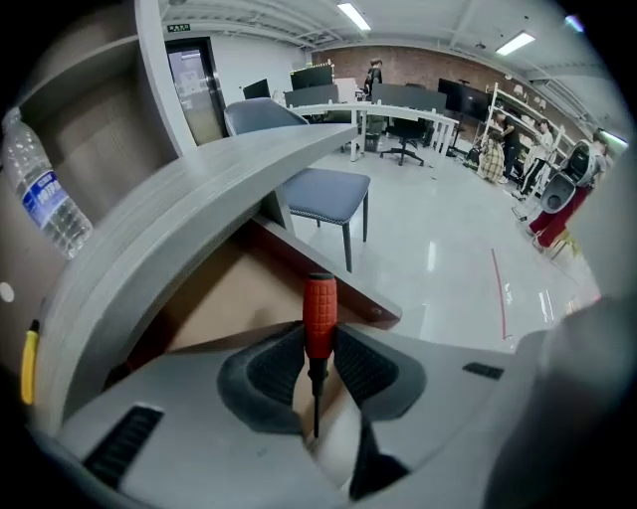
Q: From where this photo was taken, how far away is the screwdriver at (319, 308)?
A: 10.3cm
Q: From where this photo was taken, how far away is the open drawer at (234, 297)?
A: 15.3cm
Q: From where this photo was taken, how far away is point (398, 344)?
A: 6.6cm
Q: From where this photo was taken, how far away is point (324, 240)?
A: 101.6cm
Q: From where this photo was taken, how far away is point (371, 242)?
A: 97.8cm
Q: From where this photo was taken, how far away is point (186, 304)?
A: 12.8cm
